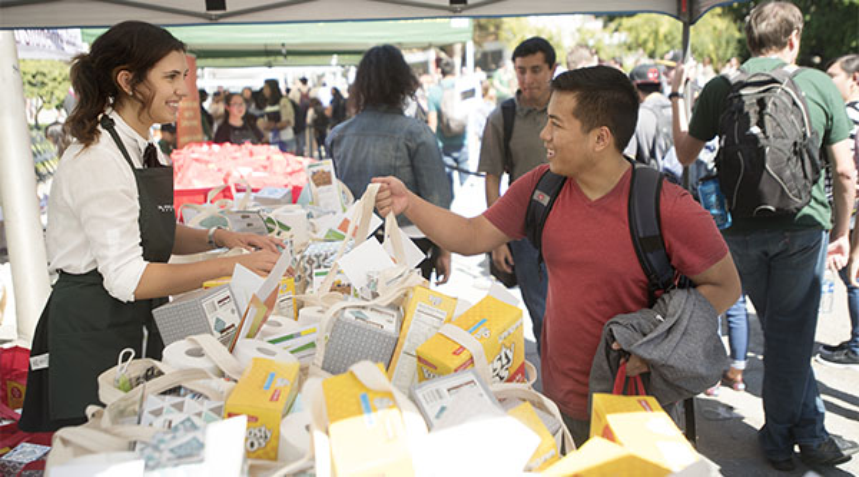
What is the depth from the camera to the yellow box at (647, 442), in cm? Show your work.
Opposite edges: (608, 414), (692, 464)
Real size across the line of sight ≈ 17.0 cm
Size in pixels = √((692 − 608)² + (464 − 414)²) = 98 px
Focal length ≈ 720 px
Distance = focal length × real size ÷ size in pixels = 720 × 17.0 ÷ 98 = 124.9 cm
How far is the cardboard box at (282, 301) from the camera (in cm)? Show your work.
Opposite edges: (203, 287), (295, 287)
Real size across the line of sight ≈ 29.0 cm
Size in pixels = 295 − 203 = 92 px
Distance = focal length × real size ÷ size in pixels = 720 × 29.0 ÷ 92 = 227.0 cm
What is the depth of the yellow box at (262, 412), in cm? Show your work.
Opposite edges: (277, 360), (248, 457)
Real size across the line of sight ≈ 19.1 cm
Size in pixels = √((277 − 248)² + (457 − 360)²) = 101 px
Distance = focal length × real size ÷ size in pixels = 720 × 19.1 ÷ 101 = 136.2 cm
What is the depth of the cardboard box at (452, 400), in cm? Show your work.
Opposite edges: (419, 410), (491, 392)
Real size across the line of sight ≈ 14.0 cm
Size in pixels = √((491 − 419)² + (410 − 392)²) = 74 px
Distance = focal length × real size ÷ size in pixels = 720 × 14.0 ÷ 74 = 136.2 cm
